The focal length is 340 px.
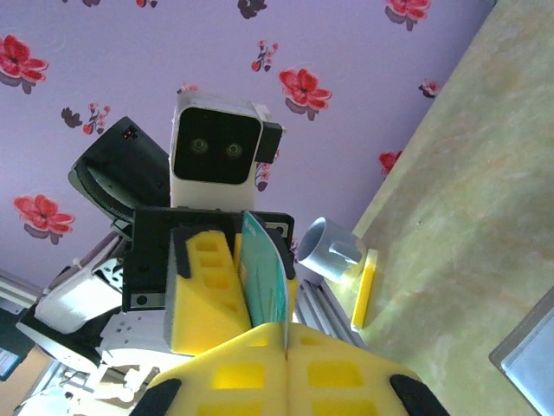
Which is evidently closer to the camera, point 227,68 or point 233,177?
point 233,177

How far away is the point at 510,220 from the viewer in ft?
1.132

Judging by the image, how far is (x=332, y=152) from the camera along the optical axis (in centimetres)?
72.5

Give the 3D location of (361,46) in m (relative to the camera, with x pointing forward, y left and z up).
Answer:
(0.695, -0.170, 0.336)

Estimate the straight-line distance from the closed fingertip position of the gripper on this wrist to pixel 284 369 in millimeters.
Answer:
27

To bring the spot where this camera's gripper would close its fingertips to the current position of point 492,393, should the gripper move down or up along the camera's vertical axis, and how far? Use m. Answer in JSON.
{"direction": "down", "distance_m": 0.115}

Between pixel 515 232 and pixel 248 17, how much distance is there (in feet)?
1.969

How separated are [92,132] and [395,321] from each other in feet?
2.129

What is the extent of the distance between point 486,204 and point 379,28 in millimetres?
479

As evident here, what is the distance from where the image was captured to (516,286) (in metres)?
0.302

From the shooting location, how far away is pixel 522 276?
0.992 feet

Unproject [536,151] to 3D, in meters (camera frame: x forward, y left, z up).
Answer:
(0.361, -0.278, 0.062)

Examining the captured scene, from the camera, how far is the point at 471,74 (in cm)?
56.8

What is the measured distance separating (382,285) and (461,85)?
37.8 cm

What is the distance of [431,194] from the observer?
49.4cm

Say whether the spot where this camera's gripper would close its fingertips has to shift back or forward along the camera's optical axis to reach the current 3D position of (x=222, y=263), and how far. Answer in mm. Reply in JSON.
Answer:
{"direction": "forward", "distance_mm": 58}

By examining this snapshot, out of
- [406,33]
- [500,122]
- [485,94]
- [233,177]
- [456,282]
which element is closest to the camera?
[233,177]

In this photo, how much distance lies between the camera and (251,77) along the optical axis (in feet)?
2.244

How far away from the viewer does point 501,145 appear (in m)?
0.414

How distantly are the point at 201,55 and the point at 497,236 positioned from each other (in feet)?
1.969

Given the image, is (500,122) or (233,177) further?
(500,122)

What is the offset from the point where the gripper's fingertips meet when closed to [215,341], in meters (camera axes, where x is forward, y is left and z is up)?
(0.038, 0.027, -0.016)

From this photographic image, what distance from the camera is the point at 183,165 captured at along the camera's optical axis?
0.180 meters

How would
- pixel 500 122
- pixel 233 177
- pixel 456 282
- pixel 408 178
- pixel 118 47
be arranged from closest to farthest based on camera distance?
pixel 233 177
pixel 456 282
pixel 500 122
pixel 408 178
pixel 118 47

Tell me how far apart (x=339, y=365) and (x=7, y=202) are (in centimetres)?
84.0

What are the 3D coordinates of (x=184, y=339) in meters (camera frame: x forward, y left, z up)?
(0.137, 0.039, -0.053)

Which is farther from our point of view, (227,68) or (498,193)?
(227,68)
